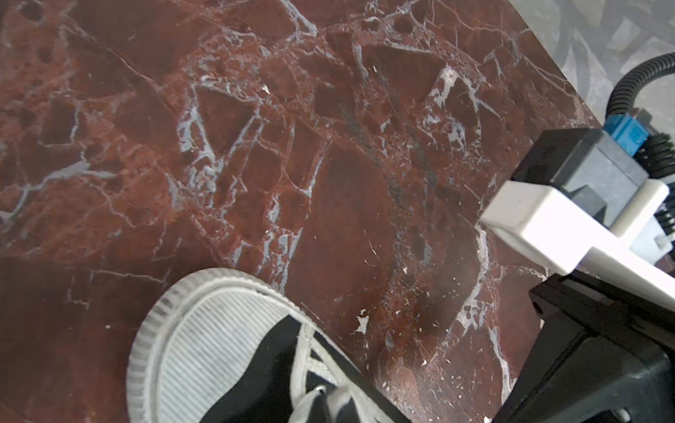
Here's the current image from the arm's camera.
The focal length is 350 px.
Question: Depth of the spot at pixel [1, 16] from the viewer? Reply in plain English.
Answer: Maybe 7.4 in.

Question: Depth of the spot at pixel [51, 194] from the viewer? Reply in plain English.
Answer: Maybe 6.9 in.

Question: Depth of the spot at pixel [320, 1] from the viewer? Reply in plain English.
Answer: Maybe 11.4 in.

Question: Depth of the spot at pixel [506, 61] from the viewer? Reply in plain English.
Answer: Maybe 15.3 in.

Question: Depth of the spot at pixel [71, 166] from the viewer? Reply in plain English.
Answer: Maybe 7.2 in.

